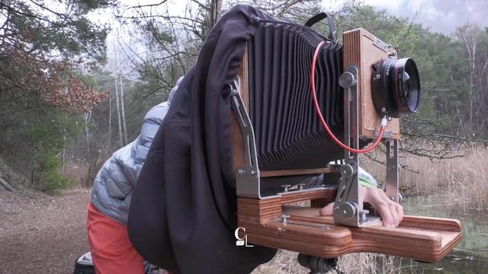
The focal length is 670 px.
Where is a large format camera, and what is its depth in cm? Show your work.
Location: (326, 141)
Endpoints: (287, 23), (356, 251)
Size in pixels = √((356 − 287)² + (251 − 23)²) = 238 px
Real size ≈ 49.2 cm
Distance = focal length × real size / size in pixels = 670 × 49.2 / 238 = 138.5 cm
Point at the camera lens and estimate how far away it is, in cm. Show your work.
Location: (396, 87)
Endpoints: (393, 56), (398, 116)
Size in pixels = √((398 − 393)² + (116 − 56)²) = 60 px
Real size ≈ 12.2 cm
Distance = focal length × real size / size in pixels = 670 × 12.2 / 60 = 136.2 cm
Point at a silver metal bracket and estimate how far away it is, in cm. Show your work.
Location: (351, 164)
Endpoints: (351, 66), (351, 224)
Size in pixels = 224 − 66 = 158 px
Real size ≈ 30.7 cm
Distance = focal length × real size / size in pixels = 670 × 30.7 / 158 = 130.2 cm
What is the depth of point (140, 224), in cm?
146.7
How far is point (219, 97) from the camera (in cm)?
137.2
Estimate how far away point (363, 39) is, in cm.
133.0
